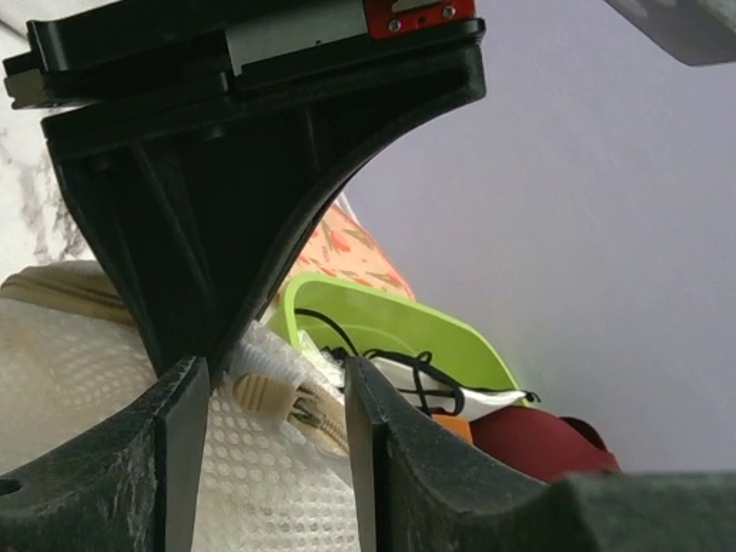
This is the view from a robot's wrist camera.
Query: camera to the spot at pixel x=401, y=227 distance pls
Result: The depth of the spot at pixel x=401, y=227 is 80 centimeters.
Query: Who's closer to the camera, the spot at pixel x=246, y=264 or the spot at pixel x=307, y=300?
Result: Of the spot at pixel x=246, y=264 and the spot at pixel x=307, y=300, the one in front from the camera's view is the spot at pixel x=246, y=264.
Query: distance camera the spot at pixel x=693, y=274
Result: The z-distance from the camera to the spot at pixel x=693, y=274 is 60 centimeters.
